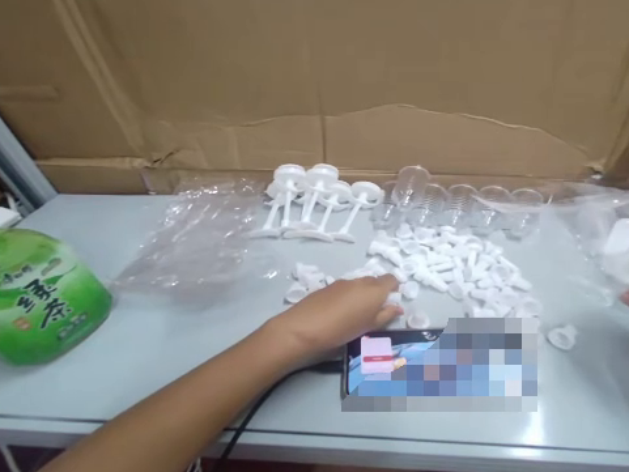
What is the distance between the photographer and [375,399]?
378 mm

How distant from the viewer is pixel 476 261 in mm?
474

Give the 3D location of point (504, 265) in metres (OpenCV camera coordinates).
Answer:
(0.221, 0.045, 0.468)

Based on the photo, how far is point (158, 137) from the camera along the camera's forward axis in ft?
2.09

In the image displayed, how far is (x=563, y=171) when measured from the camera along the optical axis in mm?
539

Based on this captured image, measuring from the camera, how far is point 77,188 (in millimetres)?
751

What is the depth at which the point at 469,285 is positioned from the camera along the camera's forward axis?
0.46 meters

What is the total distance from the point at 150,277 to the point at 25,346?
12.5cm

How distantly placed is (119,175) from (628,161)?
766mm

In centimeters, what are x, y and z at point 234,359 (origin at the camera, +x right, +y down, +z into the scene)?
(-5.4, 11.6, 34.7)

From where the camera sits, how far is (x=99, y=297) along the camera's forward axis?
48.0 cm

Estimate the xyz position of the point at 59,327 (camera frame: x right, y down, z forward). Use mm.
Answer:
(-227, 104, 452)

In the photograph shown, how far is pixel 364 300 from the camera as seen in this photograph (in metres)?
0.39

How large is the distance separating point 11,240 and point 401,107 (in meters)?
0.47

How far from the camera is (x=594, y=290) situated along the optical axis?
1.389ft

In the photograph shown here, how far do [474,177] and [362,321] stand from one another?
1.097 feet
